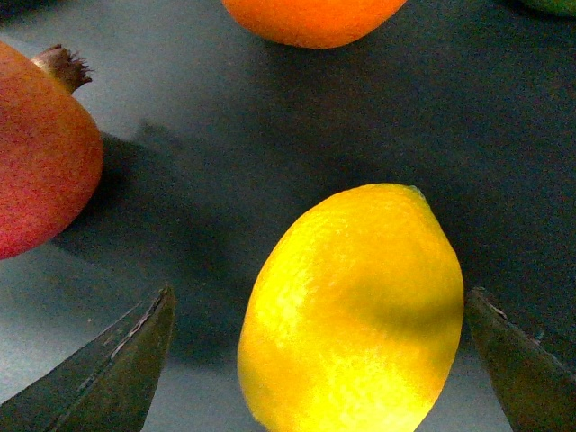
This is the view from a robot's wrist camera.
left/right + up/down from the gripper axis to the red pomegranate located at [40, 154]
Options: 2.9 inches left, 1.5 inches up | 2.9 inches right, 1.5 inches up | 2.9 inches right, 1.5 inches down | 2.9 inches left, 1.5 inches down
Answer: 2.9 inches left, 1.5 inches up
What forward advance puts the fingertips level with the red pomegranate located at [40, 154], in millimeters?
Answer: 14 millimeters.
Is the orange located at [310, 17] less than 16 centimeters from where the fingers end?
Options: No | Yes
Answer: Yes
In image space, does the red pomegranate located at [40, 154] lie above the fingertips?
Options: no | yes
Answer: yes
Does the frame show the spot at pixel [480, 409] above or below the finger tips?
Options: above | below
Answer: below
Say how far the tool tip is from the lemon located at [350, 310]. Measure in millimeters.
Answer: 21 millimeters.
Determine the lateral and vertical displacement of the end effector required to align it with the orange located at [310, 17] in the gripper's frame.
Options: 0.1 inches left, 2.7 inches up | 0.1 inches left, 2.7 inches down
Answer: 0.1 inches left, 2.7 inches up
